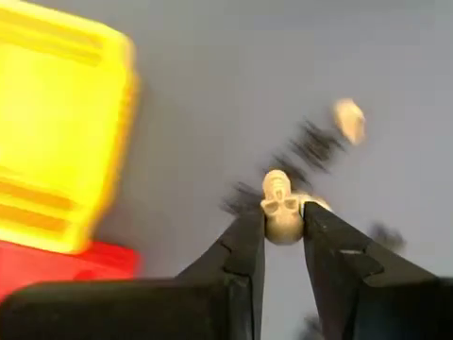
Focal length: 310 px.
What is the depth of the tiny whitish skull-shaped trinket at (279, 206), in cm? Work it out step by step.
Real size ≈ 2.6 cm
Edges: (274, 170), (286, 243)
Size in pixels = sqrt((286 - 274)^2 + (243 - 170)^2) = 74 px
Distance from the camera = focal length * real size / size in pixels = 310 * 2.6 / 74 = 10.9 cm
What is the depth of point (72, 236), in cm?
15.9
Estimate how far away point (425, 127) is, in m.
0.21
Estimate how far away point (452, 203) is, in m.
0.21
